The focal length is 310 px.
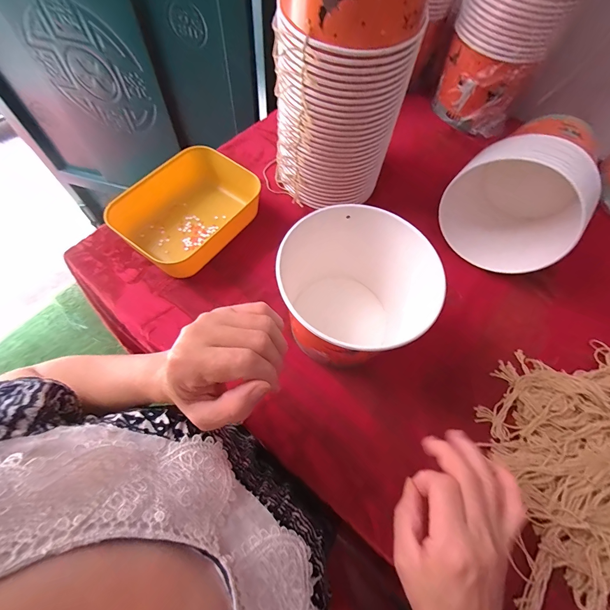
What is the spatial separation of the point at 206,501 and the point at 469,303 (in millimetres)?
392

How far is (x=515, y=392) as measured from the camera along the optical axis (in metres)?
0.385

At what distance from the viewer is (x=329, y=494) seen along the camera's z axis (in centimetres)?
33.2

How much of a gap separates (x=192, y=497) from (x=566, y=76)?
864mm

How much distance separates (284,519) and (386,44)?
0.461 meters

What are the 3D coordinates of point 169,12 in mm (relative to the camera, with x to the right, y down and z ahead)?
(-236, -512, 539)

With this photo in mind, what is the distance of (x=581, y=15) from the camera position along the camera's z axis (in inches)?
19.94

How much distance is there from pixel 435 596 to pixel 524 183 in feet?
1.752

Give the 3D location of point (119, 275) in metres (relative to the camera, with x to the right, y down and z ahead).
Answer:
(-0.260, -0.041, 0.431)

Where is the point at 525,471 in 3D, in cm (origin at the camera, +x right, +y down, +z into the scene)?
(25.0, 18.9, 34.9)

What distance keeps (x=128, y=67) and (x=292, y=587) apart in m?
0.890

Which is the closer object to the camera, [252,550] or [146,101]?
[252,550]

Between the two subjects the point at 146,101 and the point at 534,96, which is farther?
the point at 146,101

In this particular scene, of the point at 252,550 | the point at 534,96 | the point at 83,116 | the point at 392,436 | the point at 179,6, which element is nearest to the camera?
the point at 252,550

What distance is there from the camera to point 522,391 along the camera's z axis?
15.09 inches

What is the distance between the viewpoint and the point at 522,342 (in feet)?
1.381

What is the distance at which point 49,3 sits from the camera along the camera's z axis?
56.7 cm

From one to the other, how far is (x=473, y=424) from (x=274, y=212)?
0.403 metres

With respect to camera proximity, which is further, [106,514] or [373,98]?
[373,98]

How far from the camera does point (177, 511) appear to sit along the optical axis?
0.678ft

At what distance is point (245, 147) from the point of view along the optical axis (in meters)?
0.558

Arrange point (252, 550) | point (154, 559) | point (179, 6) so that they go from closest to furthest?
point (154, 559) < point (252, 550) < point (179, 6)

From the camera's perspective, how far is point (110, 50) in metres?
0.633
